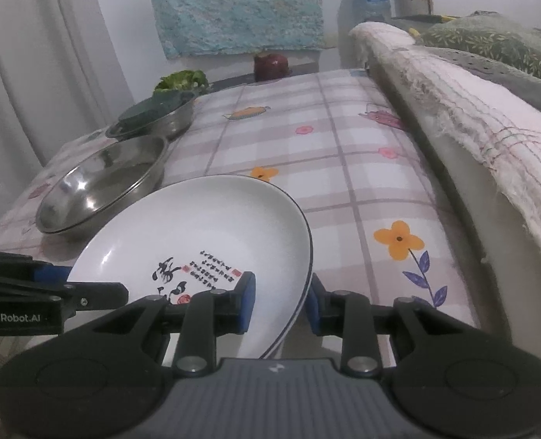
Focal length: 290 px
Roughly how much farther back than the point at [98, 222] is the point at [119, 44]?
About 1192 millimeters.
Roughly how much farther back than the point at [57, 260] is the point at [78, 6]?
About 887 millimeters.
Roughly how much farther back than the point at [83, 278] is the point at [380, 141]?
About 116 millimeters.
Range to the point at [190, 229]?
Around 207 millimeters.
